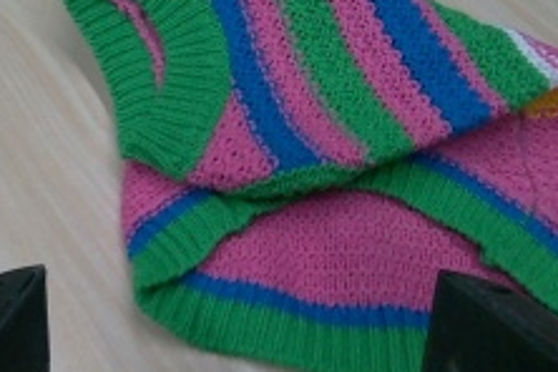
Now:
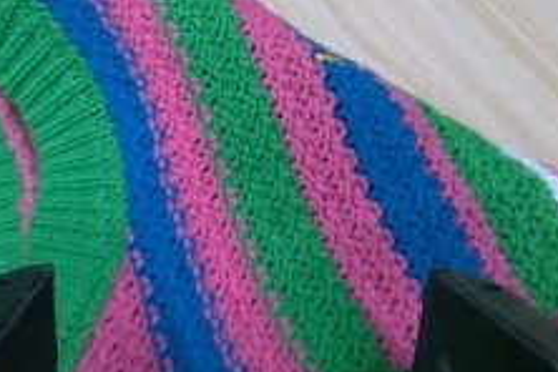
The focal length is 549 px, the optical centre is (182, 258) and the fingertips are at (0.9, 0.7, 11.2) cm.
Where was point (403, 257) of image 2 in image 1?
[417, 82]
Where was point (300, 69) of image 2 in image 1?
out of view
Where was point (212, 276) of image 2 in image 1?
[289, 104]
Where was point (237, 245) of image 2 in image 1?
[305, 85]
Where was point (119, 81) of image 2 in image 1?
out of view
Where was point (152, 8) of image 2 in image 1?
out of view
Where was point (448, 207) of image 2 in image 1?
[445, 50]
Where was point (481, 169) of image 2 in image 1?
[465, 29]
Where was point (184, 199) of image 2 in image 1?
[268, 58]
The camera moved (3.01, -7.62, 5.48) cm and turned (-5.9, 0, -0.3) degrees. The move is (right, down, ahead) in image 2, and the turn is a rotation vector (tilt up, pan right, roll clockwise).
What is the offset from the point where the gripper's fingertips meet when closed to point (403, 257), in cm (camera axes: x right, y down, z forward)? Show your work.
Match in image 1: (417, 82)
Lens distortion: small
Without the rotation = (417, 82) rotated by (5.9, 0, 0.3) degrees = (427, 19)
Shift in y = 19 - 257 = -238 px
Pixels from centre = 19 - 258 = -239 px
Depth = (focal length * move down - pixels from centre * move ahead) / shift = (549 * (-7.62) - (-239) * 5.48) / (-238) = (-4183.38 - (-1309.72)) / (-238) = -2873.66 / (-238) = 12.1 cm
Right of the camera = (x - centre x) * depth / focal length = (403 - 182) * 12.1 / 549 = 4.9 cm
Down from the camera = (y - centre y) * depth / focal length = (257 - 258) * 12.1 / 549 = 0.0 cm
From the fingertips = (right, down, depth) - fingertips = (4.9, 0.0, 12.1) - (0.9, 0.7, 11.2) = (4.0, -0.7, 0.9) cm
Between the fingers? maybe
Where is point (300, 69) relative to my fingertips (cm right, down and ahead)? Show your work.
Match in image 1: out of view, so can't triangulate
Depth by eye: about 12.7 cm
Right of the camera = (x - centre x) * depth / focal length = (300 - 182) * 12.7 / 549 = 2.7 cm
Down from the camera = (y - centre y) * depth / focal length = (69 - 258) * 12.7 / 549 = -4.4 cm
From the fingertips = (right, down, depth) - fingertips = (2.7, -4.4, 12.7) - (0.9, 0.7, 11.2) = (1.8, -5.1, 1.5) cm
Between the fingers? no
